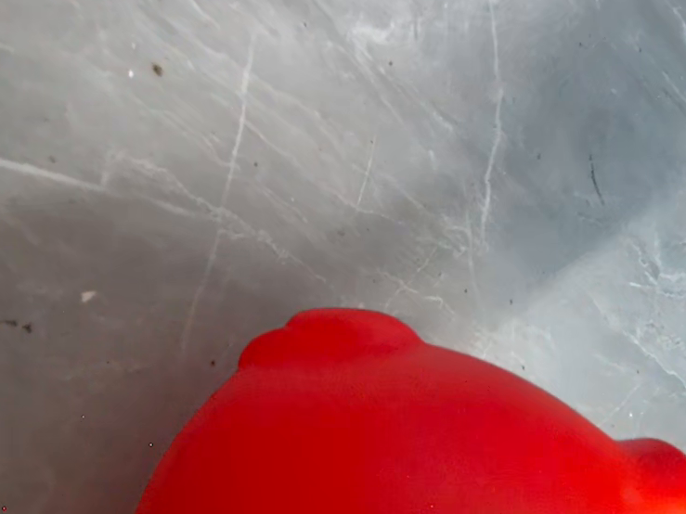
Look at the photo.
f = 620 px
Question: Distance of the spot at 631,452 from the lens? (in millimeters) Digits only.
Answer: 109

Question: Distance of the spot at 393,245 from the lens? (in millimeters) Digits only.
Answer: 190

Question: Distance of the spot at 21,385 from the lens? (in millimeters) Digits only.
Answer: 131

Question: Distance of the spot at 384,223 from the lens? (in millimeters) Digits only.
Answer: 188

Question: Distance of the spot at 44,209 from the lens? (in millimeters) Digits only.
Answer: 135

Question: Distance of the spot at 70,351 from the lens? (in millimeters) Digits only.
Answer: 136

